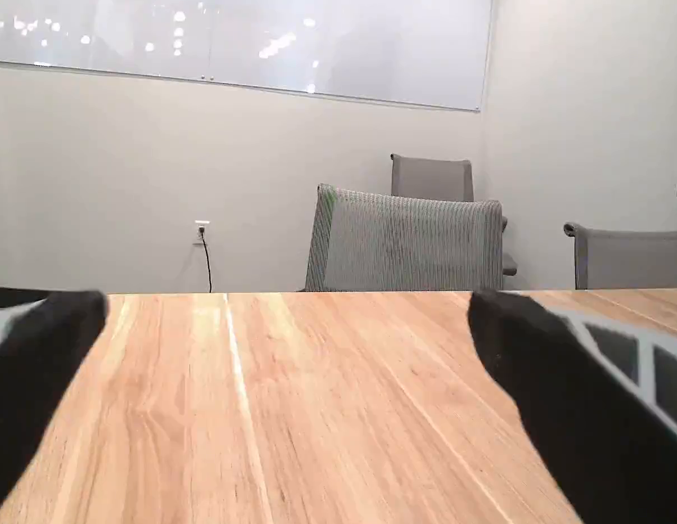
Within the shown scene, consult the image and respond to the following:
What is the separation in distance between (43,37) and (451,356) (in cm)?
244.4

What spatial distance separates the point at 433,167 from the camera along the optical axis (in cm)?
280.5

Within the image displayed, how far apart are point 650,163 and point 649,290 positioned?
0.752 m

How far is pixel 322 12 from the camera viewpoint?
2589 millimetres

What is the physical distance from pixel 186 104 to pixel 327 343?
81.16 inches

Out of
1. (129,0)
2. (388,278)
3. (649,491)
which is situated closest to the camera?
(649,491)

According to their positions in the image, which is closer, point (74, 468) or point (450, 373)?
point (74, 468)

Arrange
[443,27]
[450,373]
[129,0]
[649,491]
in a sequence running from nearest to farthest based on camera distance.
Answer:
1. [649,491]
2. [450,373]
3. [129,0]
4. [443,27]

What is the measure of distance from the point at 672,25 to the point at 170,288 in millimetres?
2422

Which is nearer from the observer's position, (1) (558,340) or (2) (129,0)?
(1) (558,340)

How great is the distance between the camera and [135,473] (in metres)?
0.483

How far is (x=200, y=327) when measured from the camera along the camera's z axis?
821mm

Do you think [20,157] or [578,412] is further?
[20,157]

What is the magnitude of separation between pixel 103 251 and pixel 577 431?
9.215 ft

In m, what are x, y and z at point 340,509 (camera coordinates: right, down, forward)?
(0.003, 0.207, 0.476)

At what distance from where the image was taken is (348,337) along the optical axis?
0.855 m

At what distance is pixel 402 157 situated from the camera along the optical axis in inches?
109.27

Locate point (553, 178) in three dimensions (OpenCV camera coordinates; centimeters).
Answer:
(94.2, -34.3, 237.9)

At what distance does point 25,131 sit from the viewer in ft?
7.862

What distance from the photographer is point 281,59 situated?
8.527 ft

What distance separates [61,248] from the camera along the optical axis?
101.53 inches

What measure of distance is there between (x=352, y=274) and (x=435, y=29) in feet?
6.436

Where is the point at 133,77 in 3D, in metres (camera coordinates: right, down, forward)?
(-0.982, -0.860, 2.453)
